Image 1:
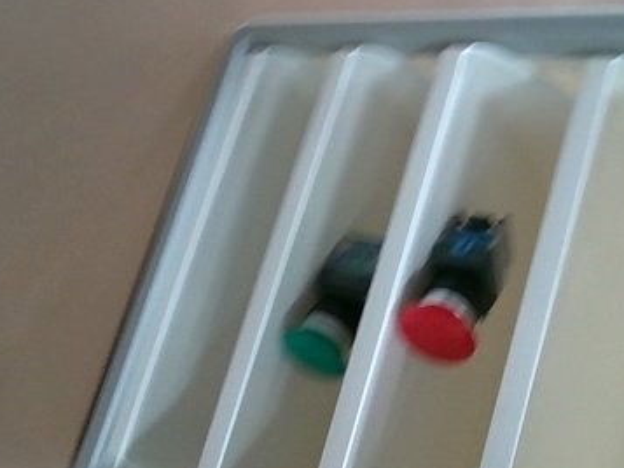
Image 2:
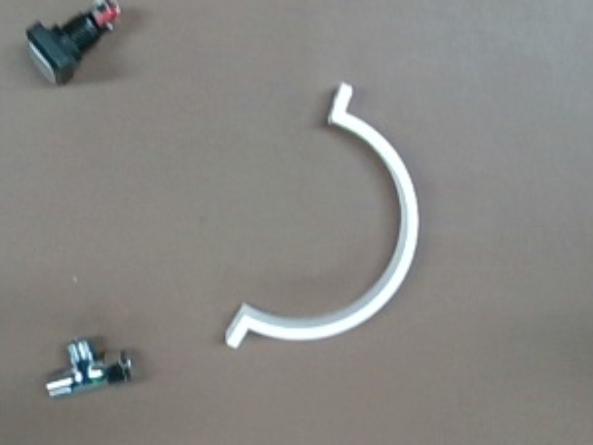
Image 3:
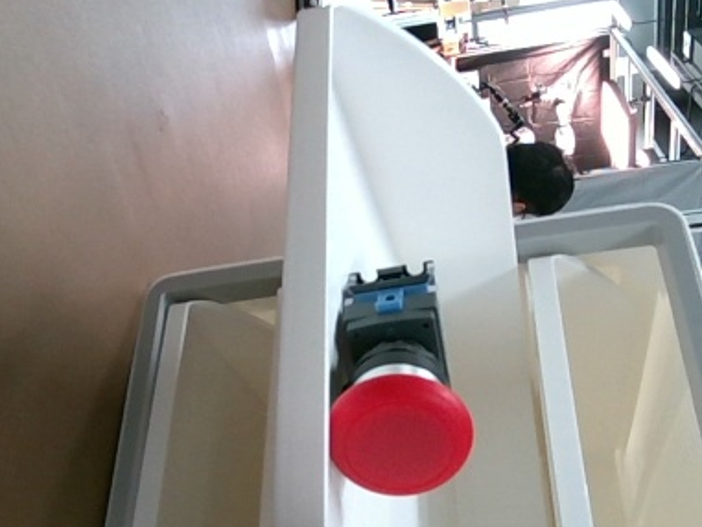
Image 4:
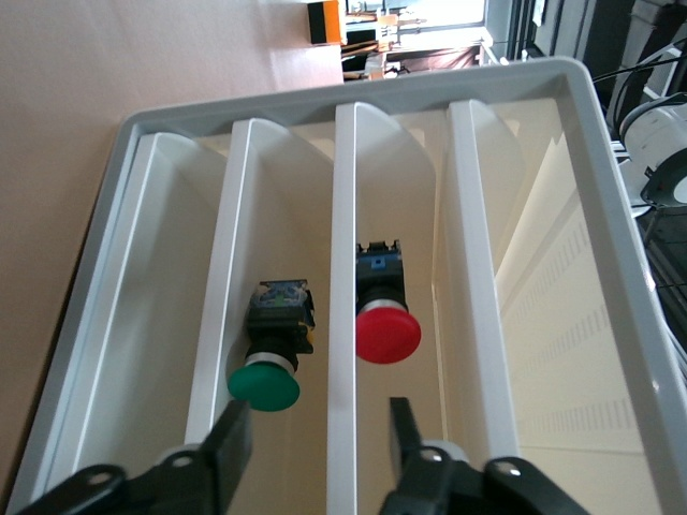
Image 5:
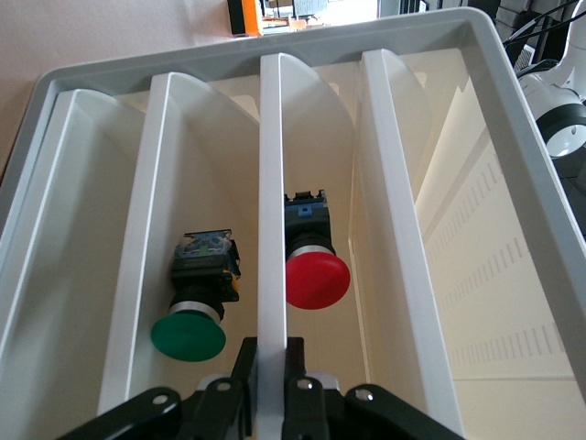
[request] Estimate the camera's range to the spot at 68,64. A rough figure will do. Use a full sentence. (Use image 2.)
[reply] The spot at 68,64 is at a depth of 0.49 m.
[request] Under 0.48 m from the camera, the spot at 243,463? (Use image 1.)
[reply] Yes
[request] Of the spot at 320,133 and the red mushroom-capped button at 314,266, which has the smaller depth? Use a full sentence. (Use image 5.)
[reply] Depth-wise, of the spot at 320,133 and the red mushroom-capped button at 314,266, the nearer is the red mushroom-capped button at 314,266.
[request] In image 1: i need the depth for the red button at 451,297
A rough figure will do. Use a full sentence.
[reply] The estimated depth of the red button at 451,297 from the camera is 0.31 m.
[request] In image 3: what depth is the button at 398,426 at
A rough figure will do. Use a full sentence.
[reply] By my estimate, the button at 398,426 is 0.19 m from the camera.
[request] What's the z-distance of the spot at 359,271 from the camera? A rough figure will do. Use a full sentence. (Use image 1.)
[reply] The camera sees the spot at 359,271 at a depth of 0.36 m.
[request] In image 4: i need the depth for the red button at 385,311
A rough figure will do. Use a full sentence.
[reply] Along the camera's viewing axis, the red button at 385,311 is 0.21 m out.
